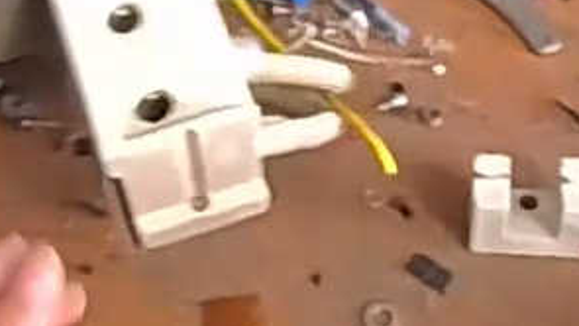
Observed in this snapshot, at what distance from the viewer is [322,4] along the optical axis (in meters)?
0.582

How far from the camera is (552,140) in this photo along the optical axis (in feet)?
1.736

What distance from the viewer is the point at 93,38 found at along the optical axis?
39.9 cm

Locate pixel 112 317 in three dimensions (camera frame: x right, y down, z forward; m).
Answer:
(-0.075, 0.066, 0.492)

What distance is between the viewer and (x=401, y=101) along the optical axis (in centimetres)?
54.5

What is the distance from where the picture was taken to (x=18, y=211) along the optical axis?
0.523 m

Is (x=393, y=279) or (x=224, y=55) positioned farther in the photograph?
(x=393, y=279)

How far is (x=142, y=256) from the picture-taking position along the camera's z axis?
0.509 m

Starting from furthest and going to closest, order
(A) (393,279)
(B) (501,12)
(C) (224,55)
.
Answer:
(B) (501,12)
(A) (393,279)
(C) (224,55)

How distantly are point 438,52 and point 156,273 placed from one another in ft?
0.589

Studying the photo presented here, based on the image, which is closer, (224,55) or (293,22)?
(224,55)

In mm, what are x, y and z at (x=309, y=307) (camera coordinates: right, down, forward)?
(9, 63, 491)

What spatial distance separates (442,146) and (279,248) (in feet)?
0.301

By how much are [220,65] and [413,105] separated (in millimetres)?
164

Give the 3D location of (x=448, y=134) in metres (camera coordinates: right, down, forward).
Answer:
(0.076, -0.014, 0.536)

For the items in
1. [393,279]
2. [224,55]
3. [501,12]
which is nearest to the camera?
[224,55]

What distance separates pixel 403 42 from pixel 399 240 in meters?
0.114

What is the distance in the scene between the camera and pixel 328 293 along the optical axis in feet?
1.622

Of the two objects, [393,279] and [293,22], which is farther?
[293,22]

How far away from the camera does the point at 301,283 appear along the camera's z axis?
499mm

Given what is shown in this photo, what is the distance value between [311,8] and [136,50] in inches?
7.61

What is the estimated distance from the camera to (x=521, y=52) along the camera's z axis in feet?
1.845

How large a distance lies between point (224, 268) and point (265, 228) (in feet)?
0.091
